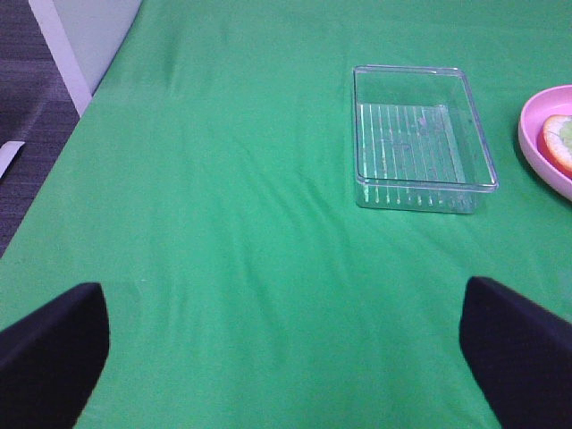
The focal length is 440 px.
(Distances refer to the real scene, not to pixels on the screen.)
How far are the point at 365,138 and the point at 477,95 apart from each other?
0.176 meters

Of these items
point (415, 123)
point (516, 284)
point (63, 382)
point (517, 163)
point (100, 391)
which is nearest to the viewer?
point (63, 382)

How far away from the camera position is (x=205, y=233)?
43.5cm

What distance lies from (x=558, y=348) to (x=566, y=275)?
0.390 metres

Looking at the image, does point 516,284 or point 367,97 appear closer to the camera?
point 516,284

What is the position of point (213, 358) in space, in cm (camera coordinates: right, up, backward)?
(-5.7, -13.2, -35.8)

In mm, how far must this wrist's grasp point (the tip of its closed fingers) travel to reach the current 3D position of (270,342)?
262

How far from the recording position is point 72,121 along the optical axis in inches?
62.18

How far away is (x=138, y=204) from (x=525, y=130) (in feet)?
1.411

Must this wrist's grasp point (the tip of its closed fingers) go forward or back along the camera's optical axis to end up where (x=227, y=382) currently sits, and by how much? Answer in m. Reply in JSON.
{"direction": "forward", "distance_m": 0.226}

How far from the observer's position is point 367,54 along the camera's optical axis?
0.643m

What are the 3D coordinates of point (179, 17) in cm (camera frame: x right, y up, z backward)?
(-16.6, 28.1, -70.3)

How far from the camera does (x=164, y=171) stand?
490 millimetres

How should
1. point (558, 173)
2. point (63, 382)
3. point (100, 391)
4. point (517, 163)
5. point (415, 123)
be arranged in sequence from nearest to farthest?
1. point (63, 382)
2. point (100, 391)
3. point (558, 173)
4. point (517, 163)
5. point (415, 123)

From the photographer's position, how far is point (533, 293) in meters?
0.398

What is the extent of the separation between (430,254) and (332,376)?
152 mm

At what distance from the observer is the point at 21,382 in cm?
8.3

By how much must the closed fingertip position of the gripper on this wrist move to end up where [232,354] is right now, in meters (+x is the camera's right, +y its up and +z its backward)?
(-0.042, -0.098, -0.239)

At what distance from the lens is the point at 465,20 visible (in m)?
0.702

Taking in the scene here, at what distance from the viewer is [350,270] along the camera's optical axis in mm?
410

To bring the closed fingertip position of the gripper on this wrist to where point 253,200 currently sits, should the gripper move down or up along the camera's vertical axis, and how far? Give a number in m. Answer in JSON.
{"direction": "up", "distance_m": 0.026}

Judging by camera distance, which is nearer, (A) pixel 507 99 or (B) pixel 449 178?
(B) pixel 449 178

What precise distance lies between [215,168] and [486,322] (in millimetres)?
410

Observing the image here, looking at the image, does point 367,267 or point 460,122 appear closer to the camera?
point 367,267

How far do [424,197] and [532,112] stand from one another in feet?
0.671

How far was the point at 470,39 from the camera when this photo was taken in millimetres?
666

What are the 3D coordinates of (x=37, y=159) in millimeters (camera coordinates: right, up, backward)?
(-805, 116, -1456)
